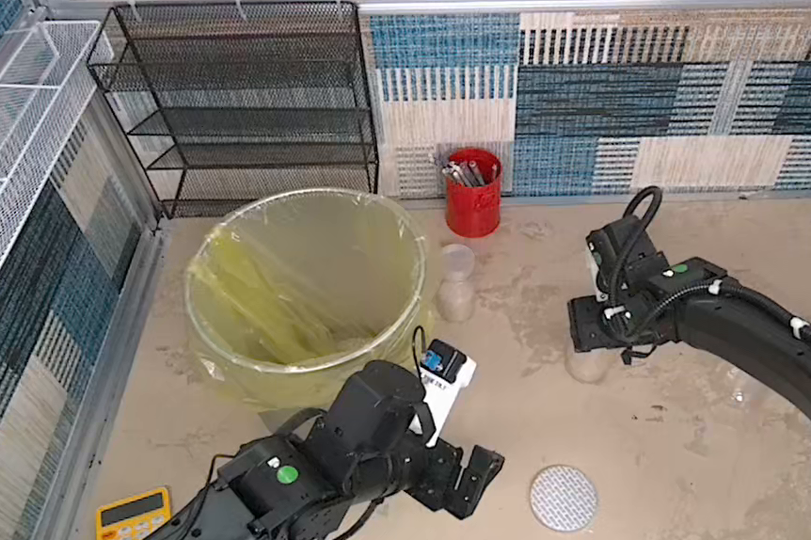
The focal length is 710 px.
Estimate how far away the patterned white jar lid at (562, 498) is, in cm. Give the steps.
Opposite edges: (562, 463), (562, 532)
True size ≈ 8.3 cm
Apparent size = 532 − 463 = 69 px
Distance from the camera = focal length × true size / apparent size = 710 × 8.3 / 69 = 85.4 cm
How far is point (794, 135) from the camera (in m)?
1.182
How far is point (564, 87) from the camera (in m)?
1.102
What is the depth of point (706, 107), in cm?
114.5
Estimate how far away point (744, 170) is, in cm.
123.8
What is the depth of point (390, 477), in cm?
62.3
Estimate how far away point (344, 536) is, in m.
0.650
